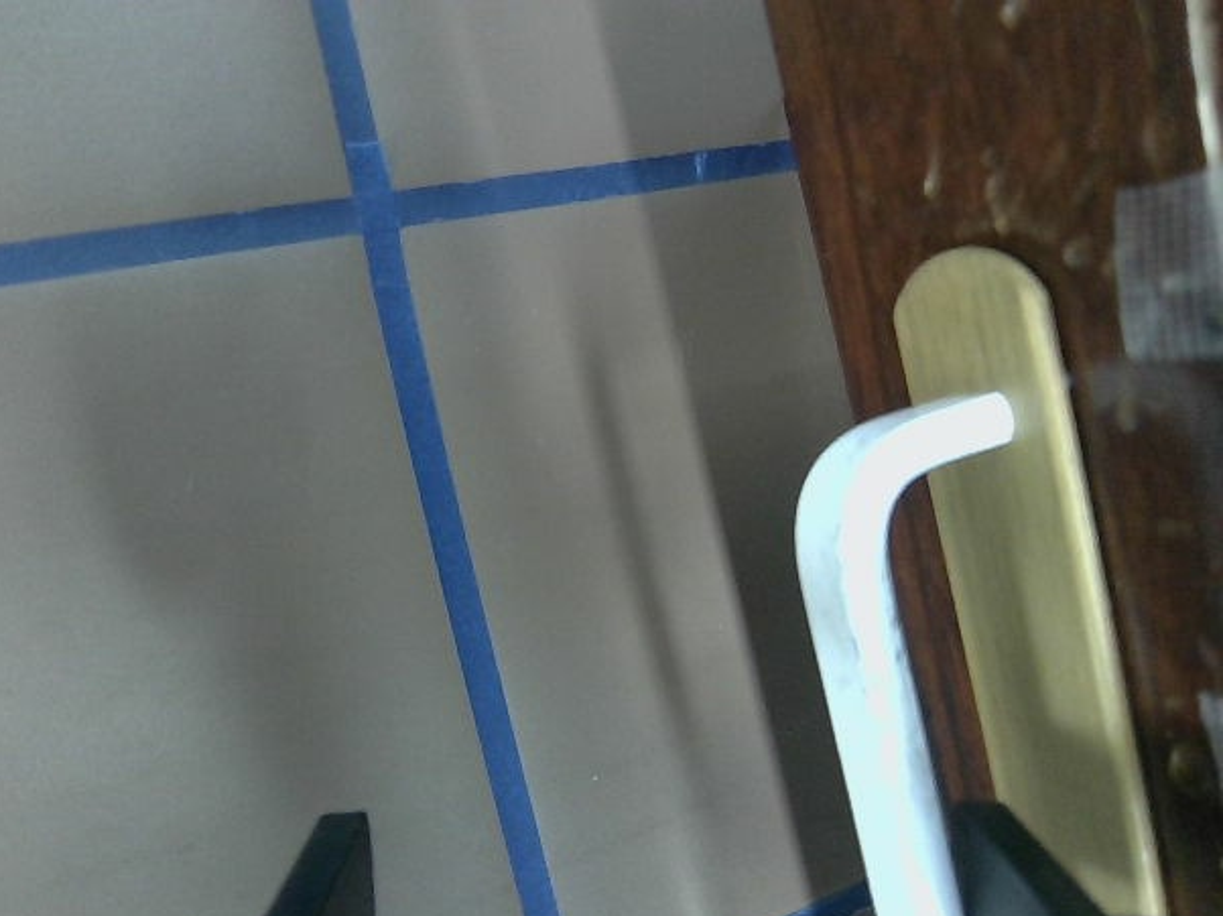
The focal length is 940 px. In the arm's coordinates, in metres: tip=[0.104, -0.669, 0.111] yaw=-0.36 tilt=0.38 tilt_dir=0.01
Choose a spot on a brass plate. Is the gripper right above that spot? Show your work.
Brass plate: at (1031, 610)
Where the gripper would land: (486, 704)
Gap right in the image ≈ 0.055 m
Gap up in the image ≈ 0.037 m
Image right, in the arm's axes = (cos(yaw), sin(yaw)) = (cos(-0.36), sin(-0.36)) = (0.936, -0.352)
Image up, in the arm's axes = (-sin(yaw), cos(yaw)) = (0.352, 0.936)
Move = gap right × image right + gap up × image up = 0.055 × (0.936, -0.352) + 0.037 × (0.352, 0.936) = (0.065, 0.015) m
Target = tip + move = (0.104, -0.669) + (0.065, 0.015) = (0.169, -0.654) m
Length of the move = √(0.065² + 0.015²) = 0.067 m
Lined up (within 0.02 m)? 0.067 ≥ 0.02, so no
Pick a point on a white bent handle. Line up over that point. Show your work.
White bent handle: at (862, 669)
Where the gripper would land: (486, 704)
Gap right in the image ≈ 0.021 m
Gap up in the image ≈ 0.030 m
Image right, in the arm's axes = (cos(yaw), sin(yaw)) = (cos(-0.36), sin(-0.36)) = (0.936, -0.352)
Image up, in the arm's axes = (-sin(yaw), cos(yaw)) = (0.352, 0.936)
Move = gap right × image right + gap up × image up = 0.021 × (0.936, -0.352) + 0.030 × (0.352, 0.936) = (0.030, 0.021) m
Target = tip + move = (0.104, -0.669) + (0.030, 0.021) = (0.134, -0.648) m
Length of the move = √(0.030² + 0.021²) = 0.037 m
Lined up already (within 0.02 m)? 0.037 ≥ 0.02, so no
